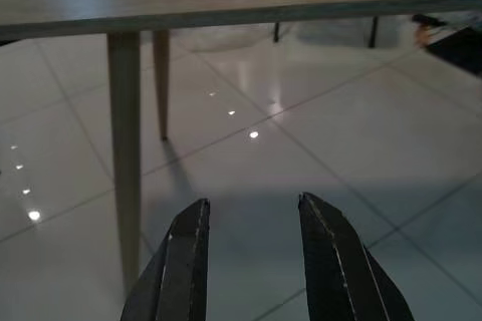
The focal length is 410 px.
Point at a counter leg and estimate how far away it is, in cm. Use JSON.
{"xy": [125, 139], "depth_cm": 59.2}
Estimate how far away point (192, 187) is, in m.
1.122
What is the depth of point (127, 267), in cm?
74.5
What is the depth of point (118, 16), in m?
0.386
